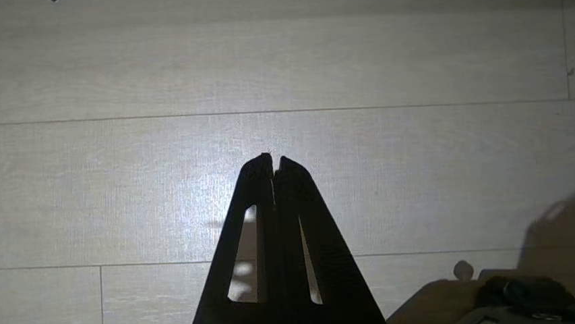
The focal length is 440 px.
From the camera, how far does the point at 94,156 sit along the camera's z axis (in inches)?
22.43

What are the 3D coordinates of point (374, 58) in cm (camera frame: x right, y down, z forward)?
(11.5, -14.0, 62.4)

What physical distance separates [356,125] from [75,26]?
0.411 m

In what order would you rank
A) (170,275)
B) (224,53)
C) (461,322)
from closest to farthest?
(461,322), (170,275), (224,53)

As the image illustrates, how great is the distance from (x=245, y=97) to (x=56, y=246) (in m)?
0.327

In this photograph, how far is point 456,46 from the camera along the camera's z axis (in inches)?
25.09

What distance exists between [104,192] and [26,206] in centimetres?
10.9

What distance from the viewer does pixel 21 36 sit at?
1.890 ft

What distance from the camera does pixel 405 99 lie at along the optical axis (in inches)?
24.53

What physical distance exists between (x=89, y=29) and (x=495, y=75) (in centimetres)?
56.1

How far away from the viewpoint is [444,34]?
0.637m

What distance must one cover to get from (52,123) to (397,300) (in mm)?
527

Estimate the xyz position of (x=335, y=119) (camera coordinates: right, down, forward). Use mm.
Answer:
(62, -56, 610)

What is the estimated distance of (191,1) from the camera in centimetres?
60.5

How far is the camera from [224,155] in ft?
1.934

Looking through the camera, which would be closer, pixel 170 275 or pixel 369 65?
pixel 170 275

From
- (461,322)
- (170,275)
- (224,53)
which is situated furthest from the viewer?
(224,53)

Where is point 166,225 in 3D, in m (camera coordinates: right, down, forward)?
(-0.163, 0.085, 0.570)

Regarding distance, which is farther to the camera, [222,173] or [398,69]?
[398,69]

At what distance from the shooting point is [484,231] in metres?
0.617

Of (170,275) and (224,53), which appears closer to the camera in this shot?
(170,275)

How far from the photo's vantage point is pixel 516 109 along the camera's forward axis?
0.638m

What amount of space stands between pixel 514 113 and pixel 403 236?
0.227 meters
